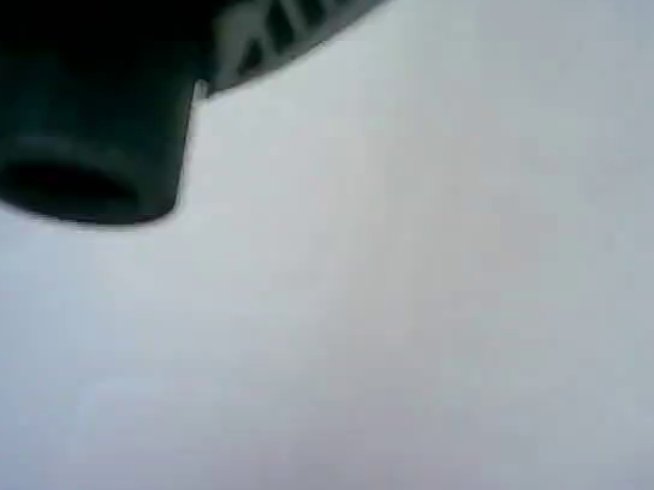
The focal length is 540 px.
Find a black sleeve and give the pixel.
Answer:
[82, 144]

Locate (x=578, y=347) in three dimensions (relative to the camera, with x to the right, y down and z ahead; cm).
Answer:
(14.1, 5.7, 30.3)

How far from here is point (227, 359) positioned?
12.24 inches

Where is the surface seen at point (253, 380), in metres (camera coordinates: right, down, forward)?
(-0.042, 0.076, 0.309)

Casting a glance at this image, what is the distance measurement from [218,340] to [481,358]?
149 mm

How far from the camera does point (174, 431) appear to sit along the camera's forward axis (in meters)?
0.307

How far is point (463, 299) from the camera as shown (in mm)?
309

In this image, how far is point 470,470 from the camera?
29.8 centimetres

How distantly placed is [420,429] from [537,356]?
7.8 centimetres

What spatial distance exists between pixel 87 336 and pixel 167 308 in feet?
0.158

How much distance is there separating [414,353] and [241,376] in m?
0.098

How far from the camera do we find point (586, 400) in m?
0.300

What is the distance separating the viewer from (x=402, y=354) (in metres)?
0.307

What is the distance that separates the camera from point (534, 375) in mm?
303

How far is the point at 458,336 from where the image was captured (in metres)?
0.307
